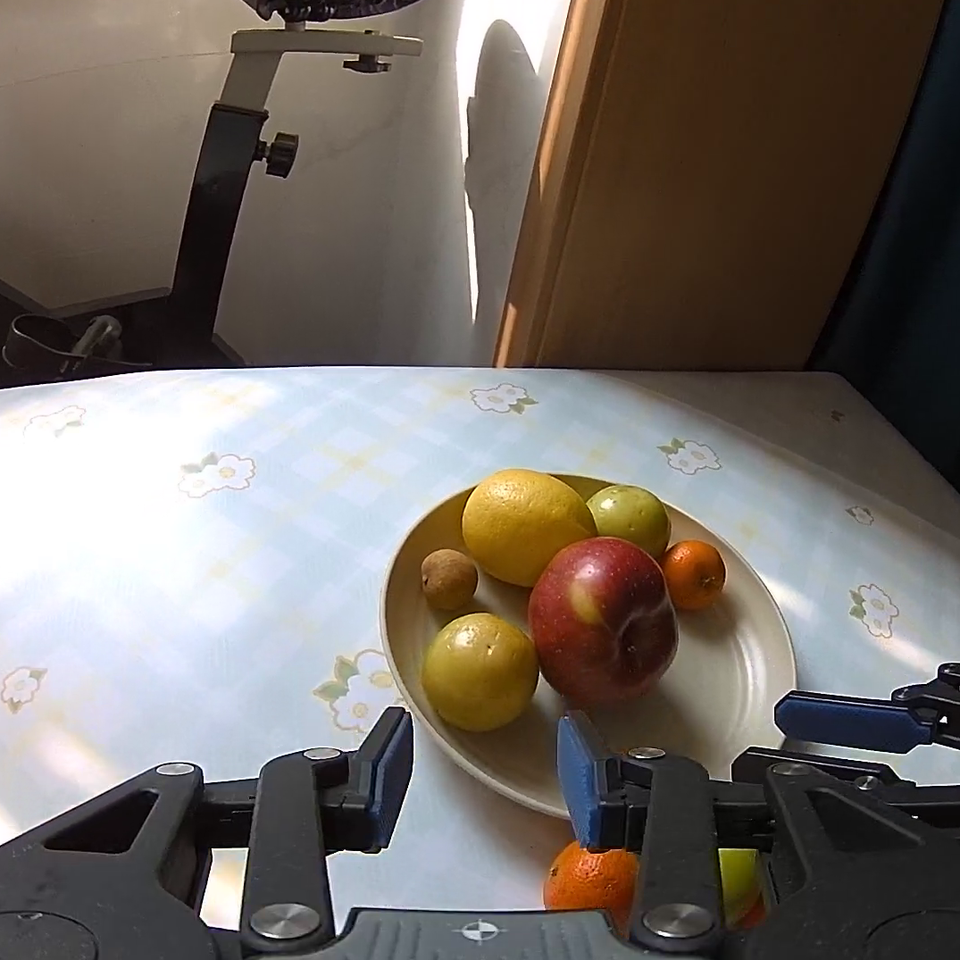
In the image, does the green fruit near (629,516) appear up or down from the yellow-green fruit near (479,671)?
up
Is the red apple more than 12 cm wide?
nope
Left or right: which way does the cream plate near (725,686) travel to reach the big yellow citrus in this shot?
left
